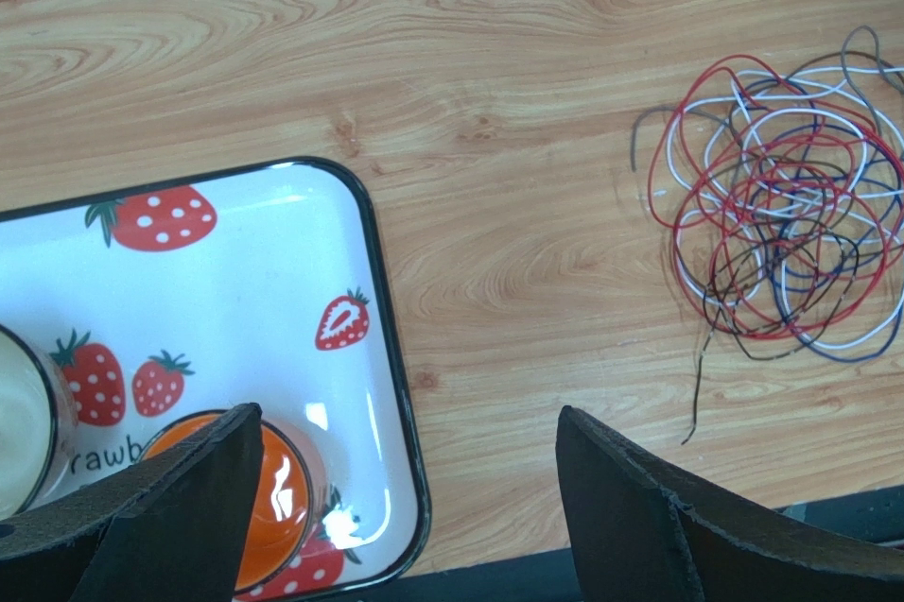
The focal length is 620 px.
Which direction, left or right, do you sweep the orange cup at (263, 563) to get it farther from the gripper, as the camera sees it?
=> left
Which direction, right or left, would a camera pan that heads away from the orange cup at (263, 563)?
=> right
